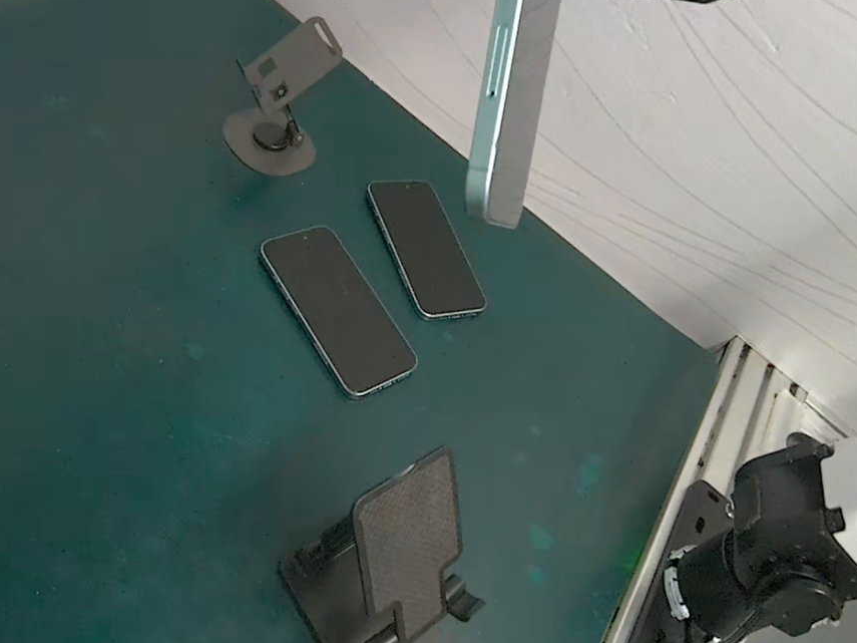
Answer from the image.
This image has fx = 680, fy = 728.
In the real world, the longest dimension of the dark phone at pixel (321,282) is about 14.4 cm.
